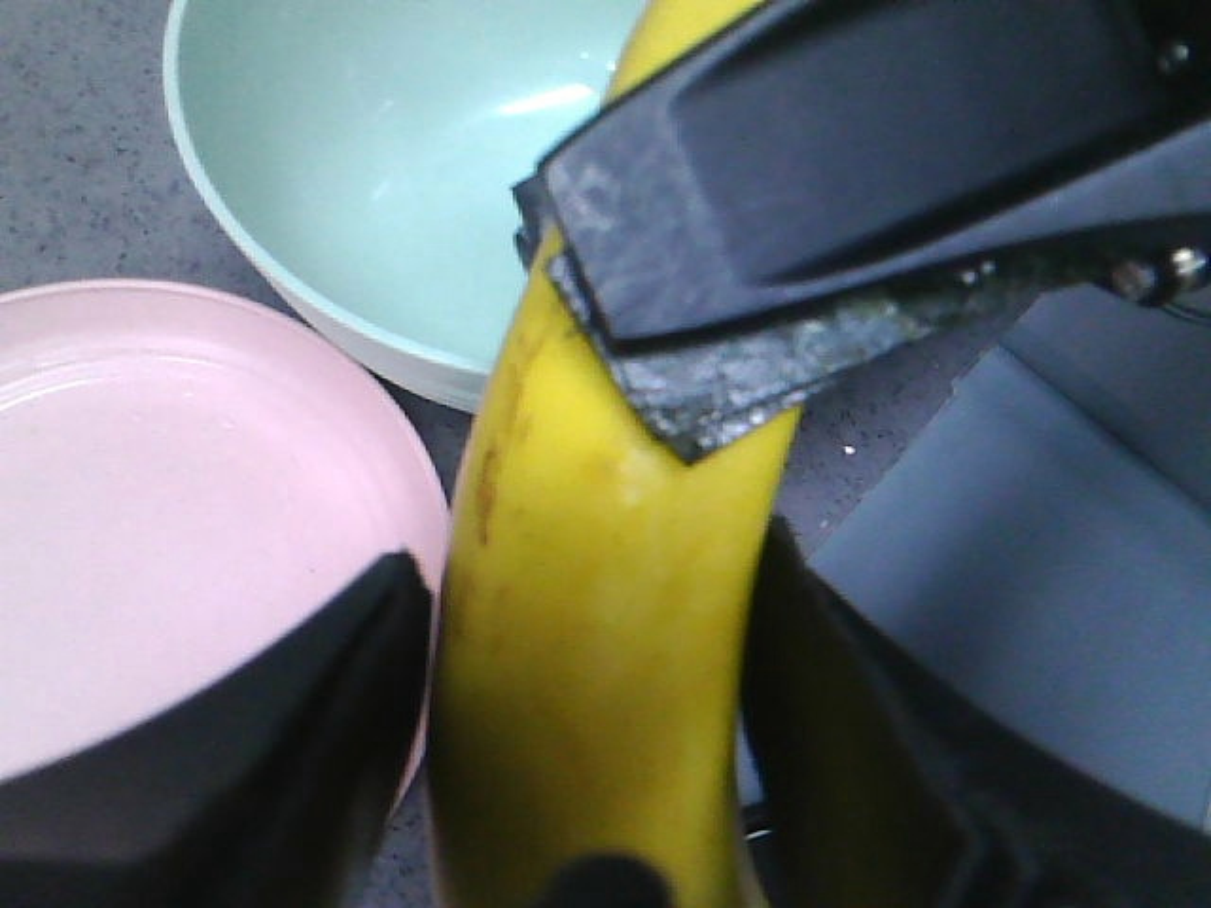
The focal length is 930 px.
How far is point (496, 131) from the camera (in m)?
0.338
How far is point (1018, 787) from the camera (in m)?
0.075
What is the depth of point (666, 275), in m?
0.098
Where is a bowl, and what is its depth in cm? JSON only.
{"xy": [354, 137], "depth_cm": 31.1}
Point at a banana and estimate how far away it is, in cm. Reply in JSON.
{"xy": [602, 562], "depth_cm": 10.0}
